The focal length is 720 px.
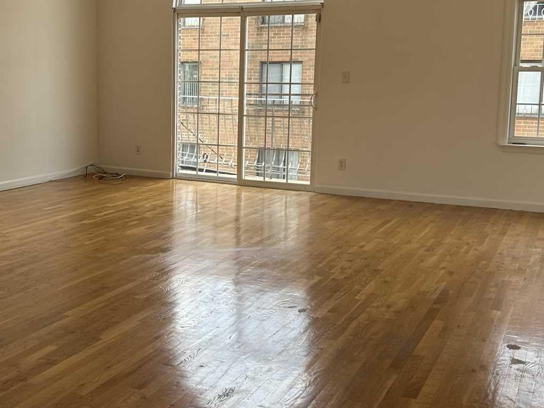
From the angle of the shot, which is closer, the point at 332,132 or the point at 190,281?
the point at 190,281

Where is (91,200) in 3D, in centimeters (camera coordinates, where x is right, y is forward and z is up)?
(-190, 738, 3)

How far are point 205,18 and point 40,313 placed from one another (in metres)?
5.46

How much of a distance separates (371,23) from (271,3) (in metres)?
1.18

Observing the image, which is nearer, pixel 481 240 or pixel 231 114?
pixel 481 240

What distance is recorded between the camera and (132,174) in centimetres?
916

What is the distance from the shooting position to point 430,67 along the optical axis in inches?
302

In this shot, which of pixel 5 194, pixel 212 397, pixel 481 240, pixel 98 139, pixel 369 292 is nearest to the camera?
pixel 212 397

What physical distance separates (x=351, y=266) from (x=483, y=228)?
1.99 meters

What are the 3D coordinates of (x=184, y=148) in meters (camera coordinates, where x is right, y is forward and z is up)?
(-1.11, 8.98, 0.71)

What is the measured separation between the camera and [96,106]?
9204 millimetres

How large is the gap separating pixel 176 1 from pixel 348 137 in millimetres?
2677

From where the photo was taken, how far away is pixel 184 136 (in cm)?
894

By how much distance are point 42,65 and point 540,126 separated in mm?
5435

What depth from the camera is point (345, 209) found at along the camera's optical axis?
7.35 m

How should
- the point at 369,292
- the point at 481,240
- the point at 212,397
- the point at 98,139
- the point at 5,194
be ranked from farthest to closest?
the point at 98,139 > the point at 5,194 > the point at 481,240 > the point at 369,292 > the point at 212,397

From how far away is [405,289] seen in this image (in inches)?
187

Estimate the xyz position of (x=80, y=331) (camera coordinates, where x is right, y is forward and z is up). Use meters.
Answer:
(-1.00, 3.68, -0.67)

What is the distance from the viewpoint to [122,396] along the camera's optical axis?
9.76ft

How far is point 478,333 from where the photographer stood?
4.00 m

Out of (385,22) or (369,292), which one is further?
(385,22)

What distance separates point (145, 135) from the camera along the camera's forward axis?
9.01 metres

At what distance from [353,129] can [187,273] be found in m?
3.73
